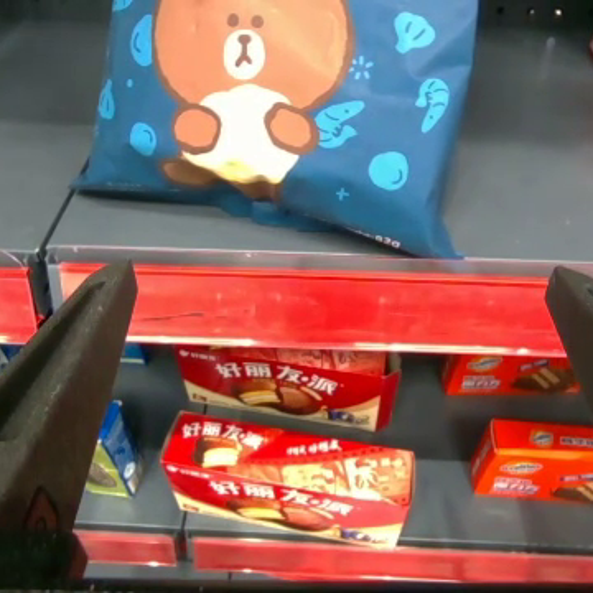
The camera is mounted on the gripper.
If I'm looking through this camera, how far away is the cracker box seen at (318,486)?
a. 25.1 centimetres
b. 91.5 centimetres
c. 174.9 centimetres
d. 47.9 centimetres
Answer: d. 47.9 centimetres
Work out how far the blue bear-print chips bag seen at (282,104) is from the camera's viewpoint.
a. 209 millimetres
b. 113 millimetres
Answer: a. 209 millimetres
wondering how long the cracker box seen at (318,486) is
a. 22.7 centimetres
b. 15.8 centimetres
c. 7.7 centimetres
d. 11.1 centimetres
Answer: a. 22.7 centimetres
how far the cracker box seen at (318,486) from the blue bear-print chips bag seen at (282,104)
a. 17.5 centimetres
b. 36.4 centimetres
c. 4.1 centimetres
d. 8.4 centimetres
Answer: b. 36.4 centimetres
